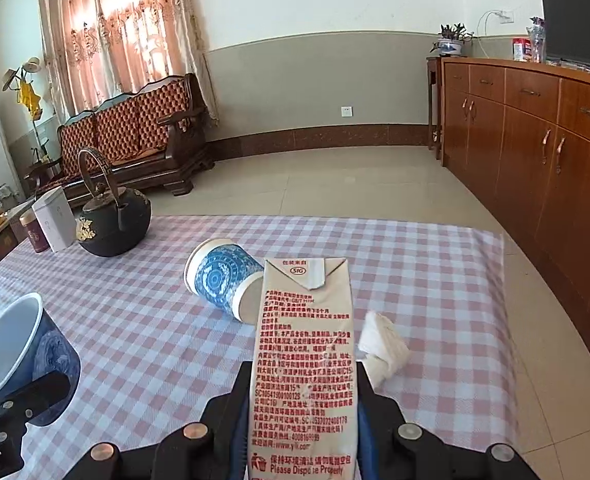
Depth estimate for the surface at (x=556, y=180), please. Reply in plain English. About 0.79 m.
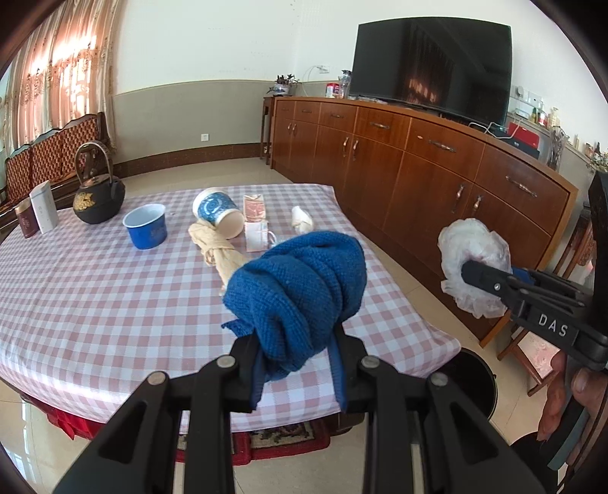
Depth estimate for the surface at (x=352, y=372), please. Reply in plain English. About 0.07 m.
